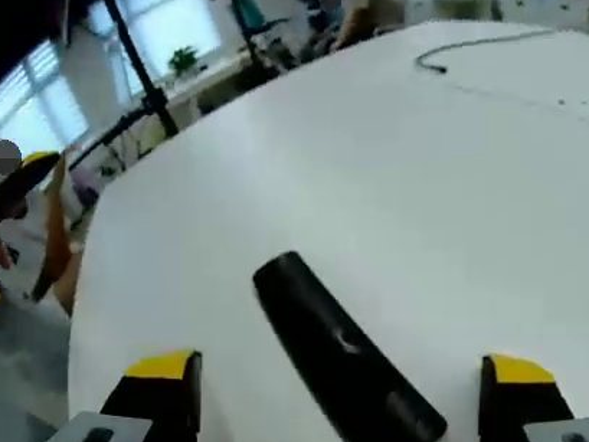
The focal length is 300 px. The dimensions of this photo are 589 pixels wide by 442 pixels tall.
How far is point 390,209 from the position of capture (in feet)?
0.713

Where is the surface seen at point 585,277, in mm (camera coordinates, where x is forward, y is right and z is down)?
(108, 157, 34)

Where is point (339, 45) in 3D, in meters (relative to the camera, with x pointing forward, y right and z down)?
(1.902, 0.285, -1.254)

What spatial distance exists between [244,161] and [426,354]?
325mm

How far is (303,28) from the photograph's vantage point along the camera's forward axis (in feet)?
7.408

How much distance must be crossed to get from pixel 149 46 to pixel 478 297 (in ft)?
13.162

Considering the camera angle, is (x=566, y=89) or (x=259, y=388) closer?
(x=259, y=388)

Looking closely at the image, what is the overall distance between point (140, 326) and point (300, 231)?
0.530ft

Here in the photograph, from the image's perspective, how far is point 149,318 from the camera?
231 millimetres

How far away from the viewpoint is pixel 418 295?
0.510ft

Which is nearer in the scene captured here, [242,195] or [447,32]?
[242,195]

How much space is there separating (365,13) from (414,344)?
2.227m

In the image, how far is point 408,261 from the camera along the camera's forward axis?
0.577 feet

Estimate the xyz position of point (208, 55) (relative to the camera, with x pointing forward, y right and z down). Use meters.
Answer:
(3.275, -1.131, -2.014)

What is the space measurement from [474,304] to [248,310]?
14.0 centimetres

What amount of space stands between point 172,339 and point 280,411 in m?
0.108

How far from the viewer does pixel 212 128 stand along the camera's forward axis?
1.954 feet

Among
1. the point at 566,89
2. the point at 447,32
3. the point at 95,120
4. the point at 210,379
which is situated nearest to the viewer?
the point at 210,379

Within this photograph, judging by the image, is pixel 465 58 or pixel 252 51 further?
pixel 252 51

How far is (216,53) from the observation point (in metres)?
3.304

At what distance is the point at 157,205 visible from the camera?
15.86 inches

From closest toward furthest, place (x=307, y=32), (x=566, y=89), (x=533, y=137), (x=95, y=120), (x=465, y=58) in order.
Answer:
(x=533, y=137) < (x=566, y=89) < (x=465, y=58) < (x=307, y=32) < (x=95, y=120)

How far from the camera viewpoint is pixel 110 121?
3.078 metres
